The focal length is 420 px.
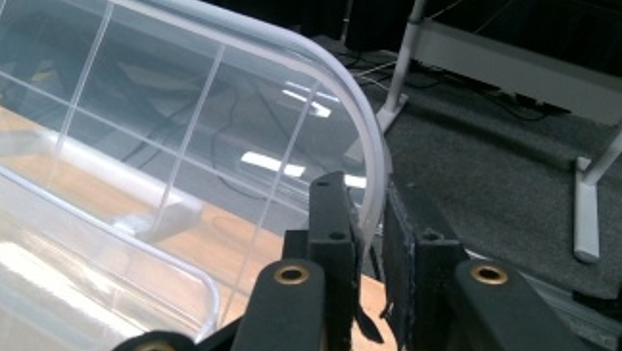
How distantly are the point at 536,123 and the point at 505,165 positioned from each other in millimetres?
355

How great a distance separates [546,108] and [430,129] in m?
0.552

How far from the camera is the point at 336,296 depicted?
0.080 m

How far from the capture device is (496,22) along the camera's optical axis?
5.073 feet

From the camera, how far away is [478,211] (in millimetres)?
1310

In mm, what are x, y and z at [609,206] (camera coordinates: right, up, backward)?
(1028, -105, -1382)

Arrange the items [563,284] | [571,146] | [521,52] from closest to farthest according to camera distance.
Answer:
[563,284]
[521,52]
[571,146]

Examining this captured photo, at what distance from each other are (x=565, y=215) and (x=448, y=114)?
0.588 metres

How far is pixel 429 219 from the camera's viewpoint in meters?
0.083

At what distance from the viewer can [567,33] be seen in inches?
59.51

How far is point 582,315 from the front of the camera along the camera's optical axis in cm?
108.1

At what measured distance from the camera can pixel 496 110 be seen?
1.727 m

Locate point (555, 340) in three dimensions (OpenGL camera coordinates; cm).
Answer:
(3.3, -2.2, -5.4)

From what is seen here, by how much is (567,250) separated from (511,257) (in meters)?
0.197

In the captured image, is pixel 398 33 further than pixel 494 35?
Yes

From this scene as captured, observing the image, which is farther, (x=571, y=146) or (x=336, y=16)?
(x=336, y=16)

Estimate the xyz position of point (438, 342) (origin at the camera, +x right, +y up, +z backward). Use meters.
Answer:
(0.025, -0.032, -0.079)

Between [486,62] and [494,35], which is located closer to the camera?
[486,62]

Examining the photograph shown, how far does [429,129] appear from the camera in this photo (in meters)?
1.594

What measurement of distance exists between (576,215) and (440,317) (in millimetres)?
1489

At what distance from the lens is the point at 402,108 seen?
1.665 metres

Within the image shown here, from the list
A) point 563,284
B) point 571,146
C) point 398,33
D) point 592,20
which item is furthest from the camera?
point 398,33

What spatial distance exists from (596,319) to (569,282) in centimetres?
11.3
